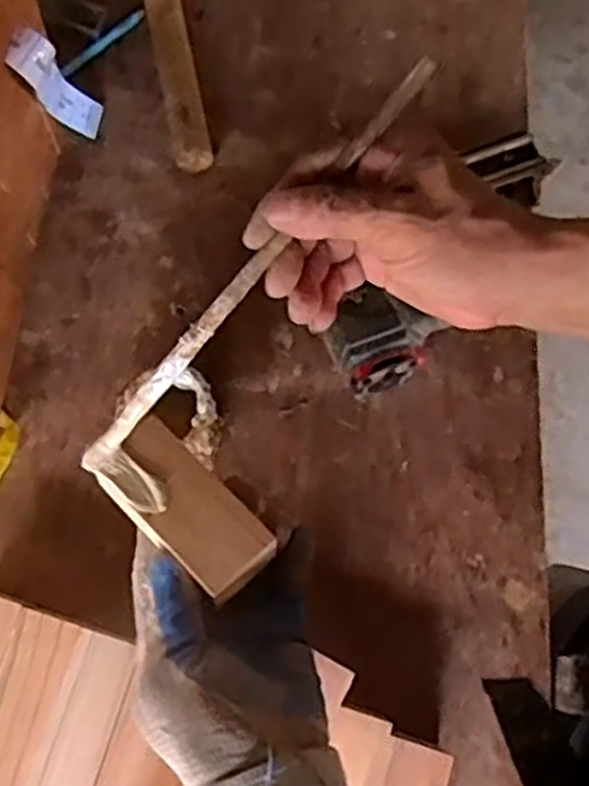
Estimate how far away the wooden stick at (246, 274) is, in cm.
41.5
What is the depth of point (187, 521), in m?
0.43
